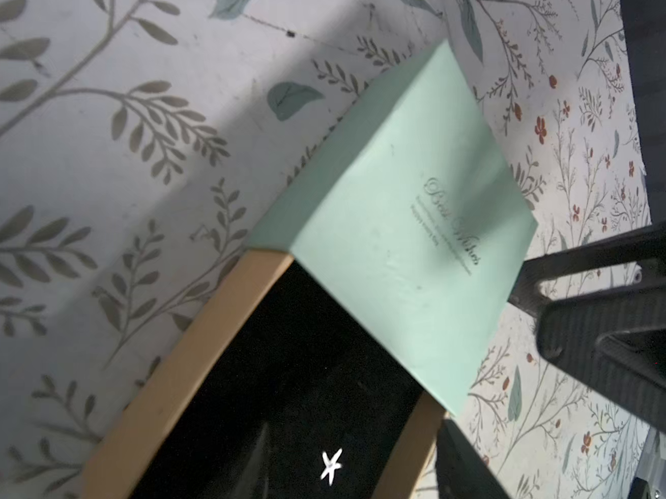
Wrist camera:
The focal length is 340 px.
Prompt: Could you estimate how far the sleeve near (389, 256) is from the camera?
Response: ~93 mm

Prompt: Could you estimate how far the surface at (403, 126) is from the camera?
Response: ~96 mm

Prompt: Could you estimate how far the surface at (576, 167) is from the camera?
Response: ~262 mm

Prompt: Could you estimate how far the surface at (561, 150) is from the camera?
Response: ~246 mm

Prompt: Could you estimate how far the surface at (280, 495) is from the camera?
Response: ~98 mm

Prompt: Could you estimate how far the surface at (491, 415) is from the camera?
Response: ~200 mm

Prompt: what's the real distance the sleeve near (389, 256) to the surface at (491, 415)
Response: ~161 mm

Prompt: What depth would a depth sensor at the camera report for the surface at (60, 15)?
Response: ~88 mm

